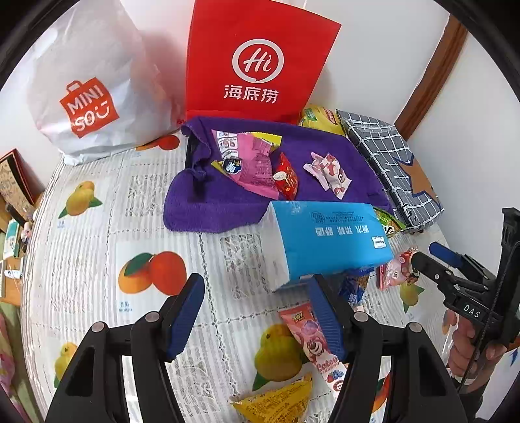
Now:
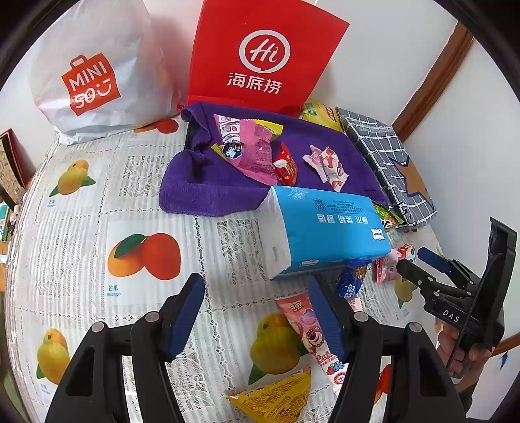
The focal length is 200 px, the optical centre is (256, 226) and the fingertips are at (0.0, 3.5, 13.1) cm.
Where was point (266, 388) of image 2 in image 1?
[268, 394]
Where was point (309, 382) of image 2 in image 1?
[310, 389]
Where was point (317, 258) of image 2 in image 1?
[315, 271]
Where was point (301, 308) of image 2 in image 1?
[302, 319]
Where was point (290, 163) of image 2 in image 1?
[290, 175]
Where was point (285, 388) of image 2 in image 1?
[285, 394]
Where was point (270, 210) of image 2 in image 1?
[270, 225]
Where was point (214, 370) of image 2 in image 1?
[220, 378]
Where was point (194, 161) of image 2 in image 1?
[195, 179]
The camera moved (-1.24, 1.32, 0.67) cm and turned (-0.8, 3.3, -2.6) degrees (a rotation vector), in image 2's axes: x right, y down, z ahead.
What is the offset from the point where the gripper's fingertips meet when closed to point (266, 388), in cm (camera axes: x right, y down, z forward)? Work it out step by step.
Match in image 1: (268, 394)
Lens distortion: too large to triangulate
Depth ≈ 13.2 cm
Right of the camera ≈ 0.8 cm
Down from the camera ≈ 14.0 cm
Offset = (right, down, depth) − fingertips = (0.8, 14.0, 13.2) − (0.0, 3.5, 13.1) = (0.8, 10.5, 0.1) cm
Would closing now pinch that exact spot? no
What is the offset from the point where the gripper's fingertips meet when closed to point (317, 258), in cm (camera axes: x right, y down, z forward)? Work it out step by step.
Match in image 1: (315, 271)
Lens distortion: small
Corrected for the turn = (315, 271) rotated by (0.8, -3.3, 2.6) degrees = (301, 270)
Disparity in x = 301 − 317 = -16 px
Pixels from centre = 301 − 256 = 45 px
Depth = (focal length × move right − pixels from centre × move ahead) ÷ disparity = (200 × (-1.24) − 45 × 0.67) ÷ (-16) = (-248 − 30.15) ÷ (-16) = -278.15 ÷ (-16) = 17.4 cm
Right of the camera ≈ 5.5 cm
Down from the camera ≈ 2.9 cm
Offset = (right, down, depth) − fingertips = (5.5, 2.9, 17.4) − (0.0, 3.5, 13.1) = (5.5, -0.6, 4.3) cm
Would closing now pinch that exact spot? no
